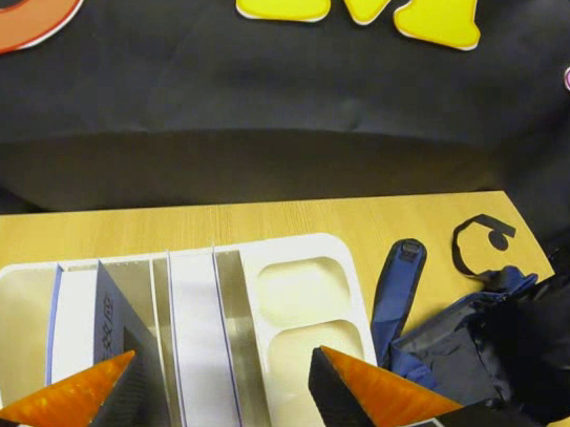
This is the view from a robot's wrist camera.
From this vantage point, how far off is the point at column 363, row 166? roughly 54.3 cm
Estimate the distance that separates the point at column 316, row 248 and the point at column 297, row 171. roughly 25.5 cm
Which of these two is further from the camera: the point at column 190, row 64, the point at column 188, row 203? the point at column 188, row 203
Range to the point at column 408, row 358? roughly 37.0 cm
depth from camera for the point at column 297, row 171 roughly 52.4 cm
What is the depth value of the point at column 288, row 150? roughly 48.2 cm
